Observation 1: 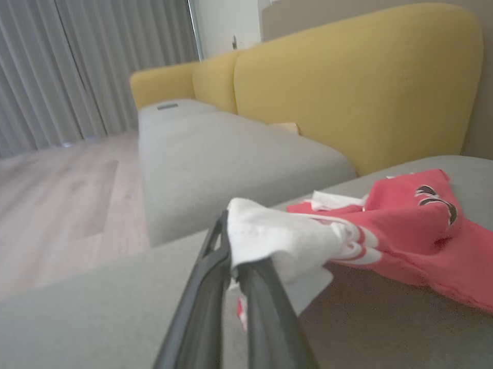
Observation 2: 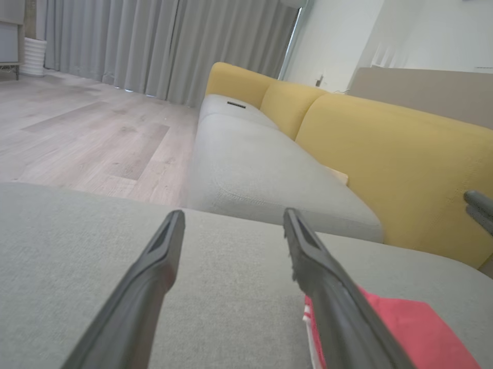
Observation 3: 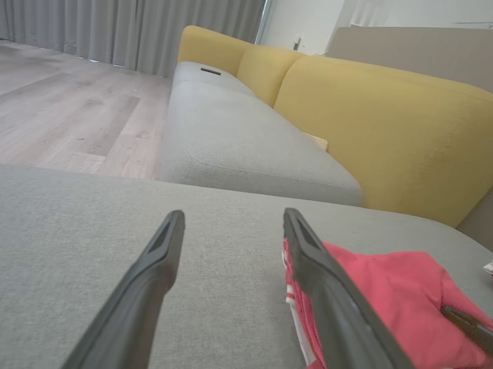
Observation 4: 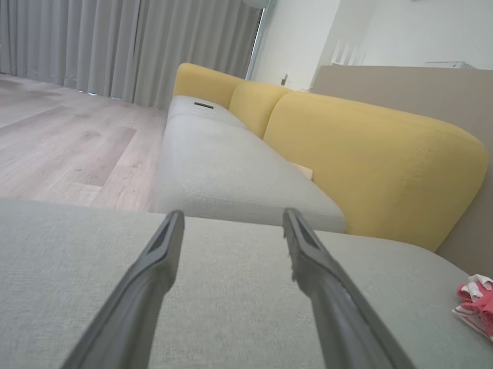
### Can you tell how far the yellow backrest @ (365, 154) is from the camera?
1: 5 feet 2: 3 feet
2

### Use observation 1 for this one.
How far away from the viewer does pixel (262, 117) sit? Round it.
4 feet

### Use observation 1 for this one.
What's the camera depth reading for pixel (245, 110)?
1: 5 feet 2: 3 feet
1

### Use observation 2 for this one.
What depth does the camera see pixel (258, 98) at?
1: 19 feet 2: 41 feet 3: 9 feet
3

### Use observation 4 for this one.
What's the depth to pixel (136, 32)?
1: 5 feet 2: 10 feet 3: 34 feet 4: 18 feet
2

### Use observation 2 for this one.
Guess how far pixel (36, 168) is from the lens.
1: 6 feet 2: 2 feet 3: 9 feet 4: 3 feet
4

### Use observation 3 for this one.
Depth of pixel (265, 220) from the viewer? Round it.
1 foot

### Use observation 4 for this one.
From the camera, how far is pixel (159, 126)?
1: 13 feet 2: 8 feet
2

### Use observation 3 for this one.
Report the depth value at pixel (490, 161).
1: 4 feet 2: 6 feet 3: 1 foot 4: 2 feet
4

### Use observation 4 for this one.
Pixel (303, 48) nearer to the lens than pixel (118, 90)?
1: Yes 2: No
1

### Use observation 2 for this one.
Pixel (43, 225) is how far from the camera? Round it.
1 foot

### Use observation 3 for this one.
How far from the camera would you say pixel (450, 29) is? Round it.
3 feet

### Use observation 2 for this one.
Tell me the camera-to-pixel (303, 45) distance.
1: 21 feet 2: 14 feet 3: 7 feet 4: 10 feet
4

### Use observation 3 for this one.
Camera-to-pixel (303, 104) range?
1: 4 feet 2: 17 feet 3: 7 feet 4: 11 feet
1

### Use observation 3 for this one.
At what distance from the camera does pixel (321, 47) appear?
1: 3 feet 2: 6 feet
2

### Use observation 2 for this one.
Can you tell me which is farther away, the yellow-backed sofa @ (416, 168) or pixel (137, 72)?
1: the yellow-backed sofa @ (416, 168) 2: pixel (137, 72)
2

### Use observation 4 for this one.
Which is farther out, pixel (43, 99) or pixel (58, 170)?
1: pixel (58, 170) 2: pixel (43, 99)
2

